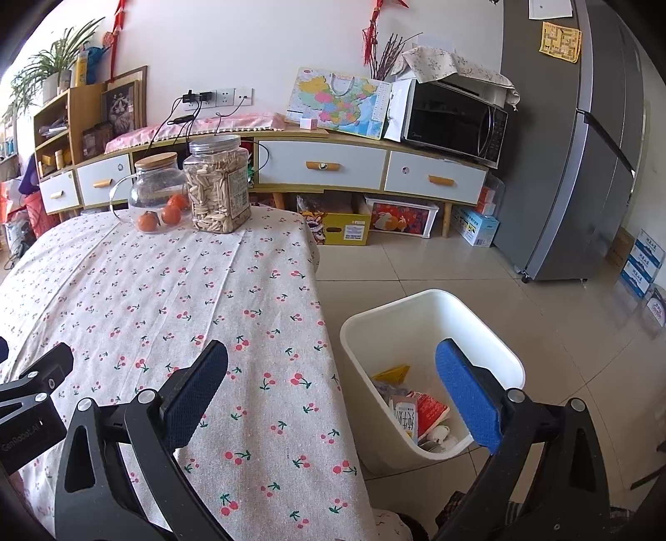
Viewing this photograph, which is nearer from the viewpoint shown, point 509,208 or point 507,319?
point 507,319

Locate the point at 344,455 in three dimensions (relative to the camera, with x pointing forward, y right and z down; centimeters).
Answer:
(15.9, 0.9, 14.1)

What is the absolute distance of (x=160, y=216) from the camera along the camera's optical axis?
0.383 meters

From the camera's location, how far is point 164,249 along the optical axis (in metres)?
0.343

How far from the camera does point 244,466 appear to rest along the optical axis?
5.49 inches

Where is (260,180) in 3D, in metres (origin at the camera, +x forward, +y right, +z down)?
(0.900, -0.272, -0.341)

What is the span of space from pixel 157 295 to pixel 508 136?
1.452 metres

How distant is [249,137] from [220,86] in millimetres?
416

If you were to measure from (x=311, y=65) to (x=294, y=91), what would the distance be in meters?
0.153

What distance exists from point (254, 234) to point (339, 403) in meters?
0.288

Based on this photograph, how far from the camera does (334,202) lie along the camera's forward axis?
1.118m

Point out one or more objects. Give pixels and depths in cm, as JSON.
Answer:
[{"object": "red-and-white carton", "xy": [409, 418], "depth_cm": 35.7}, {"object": "white plastic waste bin", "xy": [483, 328], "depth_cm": 34.7}]

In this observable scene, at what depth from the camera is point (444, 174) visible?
0.951 meters

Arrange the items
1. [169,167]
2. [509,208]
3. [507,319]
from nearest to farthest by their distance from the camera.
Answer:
[169,167] < [507,319] < [509,208]

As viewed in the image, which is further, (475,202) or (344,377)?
(475,202)

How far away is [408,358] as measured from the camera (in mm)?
492

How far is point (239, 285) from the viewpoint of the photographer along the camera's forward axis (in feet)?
0.975

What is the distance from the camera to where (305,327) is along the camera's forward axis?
0.868 feet
